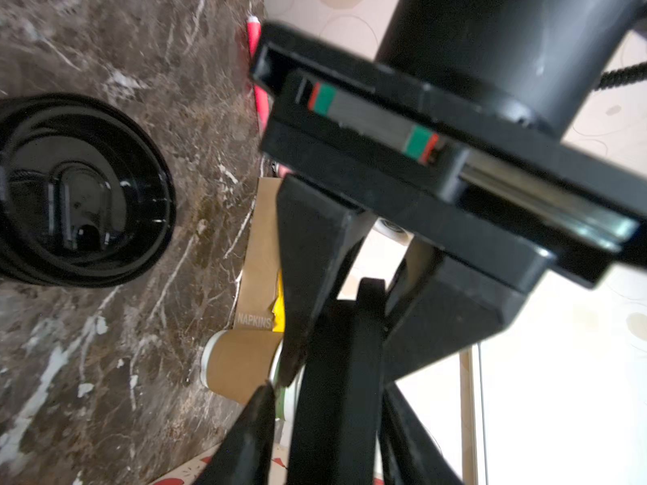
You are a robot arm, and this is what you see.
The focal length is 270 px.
Query: Does the camera see the spot at pixel (x=269, y=39) from a shorter distance than the spot at pixel (x=231, y=243)?
Result: Yes.
Query: Does the camera see the spot at pixel (x=292, y=47) from a shorter distance than the spot at pixel (x=227, y=150)?
Result: Yes.
Query: Does the camera see the spot at pixel (x=106, y=372) from a shorter distance than the spot at pixel (x=292, y=256)?
Result: No.
Query: Distance between the spot at pixel (x=269, y=39) and the spot at pixel (x=231, y=243) please
Result: About 30.0 cm.
